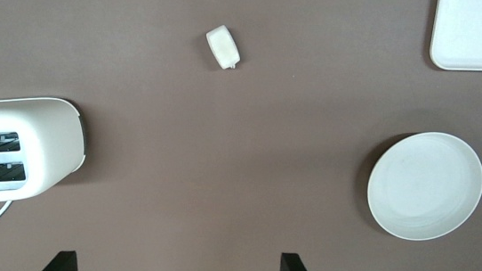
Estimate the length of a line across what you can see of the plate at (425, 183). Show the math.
Actual size ≈ 19.6 cm
Edges: (424, 133), (424, 239)
Size in pixels = 239 - 133 = 106 px
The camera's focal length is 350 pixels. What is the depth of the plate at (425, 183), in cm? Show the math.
Distance = focal length · actual size / size in pixels = 350 · 19.6 / 106 = 64.7 cm
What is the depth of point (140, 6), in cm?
56.8
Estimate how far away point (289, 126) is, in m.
0.605
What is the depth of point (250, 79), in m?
0.590
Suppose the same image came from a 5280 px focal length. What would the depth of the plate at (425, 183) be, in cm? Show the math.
Distance = focal length · actual size / size in pixels = 5280 · 19.6 / 106 = 976.3 cm
